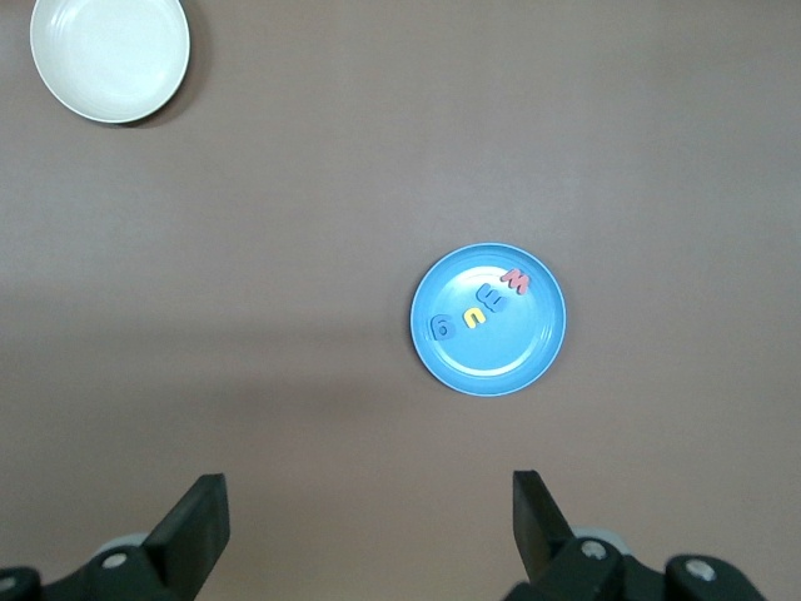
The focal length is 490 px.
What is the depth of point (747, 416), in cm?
64.0
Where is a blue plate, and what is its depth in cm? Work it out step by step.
Location: (488, 306)
Endpoints: (420, 354), (557, 285)
Apparent span = √((557 − 420)² + (354 − 285)²) = 153 px
Real span ≈ 19.5 cm
Depth = focal length × real span ÷ apparent span = 490 × 19.5 ÷ 153 = 62.5 cm
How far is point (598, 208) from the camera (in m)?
0.62
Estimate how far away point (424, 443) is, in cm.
65.2
